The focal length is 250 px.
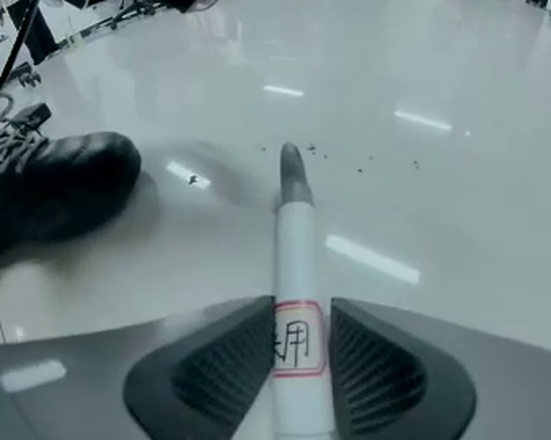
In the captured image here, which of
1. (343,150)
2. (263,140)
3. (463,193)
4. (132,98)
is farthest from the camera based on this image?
(132,98)

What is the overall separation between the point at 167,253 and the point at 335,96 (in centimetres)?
18.3

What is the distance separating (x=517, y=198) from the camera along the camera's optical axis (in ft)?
0.344

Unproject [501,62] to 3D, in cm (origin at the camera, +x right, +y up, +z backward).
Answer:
(28.9, 19.5, -19.8)

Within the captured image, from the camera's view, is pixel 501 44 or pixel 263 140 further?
pixel 501 44

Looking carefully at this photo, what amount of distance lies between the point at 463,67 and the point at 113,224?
0.375 metres

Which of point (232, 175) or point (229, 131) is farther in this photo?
point (229, 131)

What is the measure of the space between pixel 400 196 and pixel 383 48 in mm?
258

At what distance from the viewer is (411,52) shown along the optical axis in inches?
9.34

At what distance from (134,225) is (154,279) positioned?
0.046 meters

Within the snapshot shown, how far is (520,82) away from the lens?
16.7 cm

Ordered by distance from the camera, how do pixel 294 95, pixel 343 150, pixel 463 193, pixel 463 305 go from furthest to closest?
pixel 294 95
pixel 343 150
pixel 463 193
pixel 463 305

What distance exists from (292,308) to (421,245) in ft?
0.226

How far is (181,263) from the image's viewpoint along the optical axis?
13.0 centimetres

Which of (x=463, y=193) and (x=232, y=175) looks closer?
(x=463, y=193)

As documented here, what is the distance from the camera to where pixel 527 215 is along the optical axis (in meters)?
0.097

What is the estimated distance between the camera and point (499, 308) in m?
0.081

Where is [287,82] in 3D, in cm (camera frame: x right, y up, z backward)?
(1.0, 14.1, -22.8)

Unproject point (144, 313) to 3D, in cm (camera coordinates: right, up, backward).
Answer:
(-6.7, -4.9, -12.0)

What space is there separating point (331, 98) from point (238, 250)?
0.157 meters

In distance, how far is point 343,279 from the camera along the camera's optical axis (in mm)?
114

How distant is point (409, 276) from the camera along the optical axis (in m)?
0.102

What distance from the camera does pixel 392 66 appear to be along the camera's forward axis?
22.3cm
